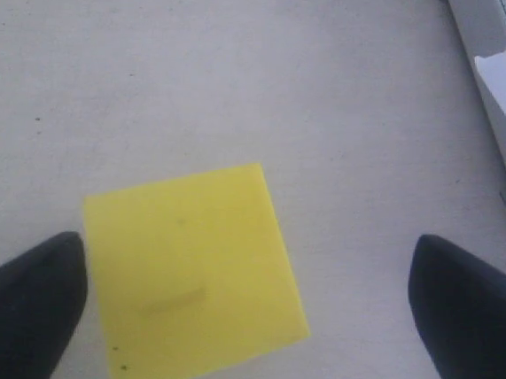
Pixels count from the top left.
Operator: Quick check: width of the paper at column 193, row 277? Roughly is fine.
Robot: 6cm
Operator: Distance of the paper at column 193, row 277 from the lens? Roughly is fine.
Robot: 13cm
